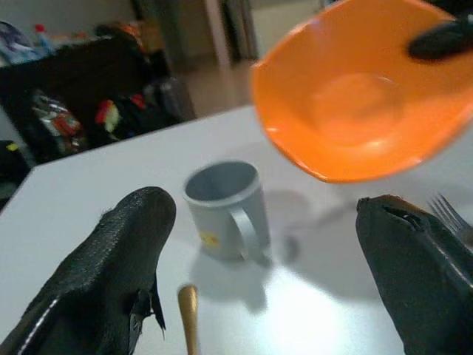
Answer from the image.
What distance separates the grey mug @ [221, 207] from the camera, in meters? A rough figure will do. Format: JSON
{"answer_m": 0.27}

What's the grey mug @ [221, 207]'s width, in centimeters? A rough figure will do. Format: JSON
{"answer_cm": 7}

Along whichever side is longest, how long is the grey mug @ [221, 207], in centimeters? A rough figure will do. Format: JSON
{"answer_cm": 11}

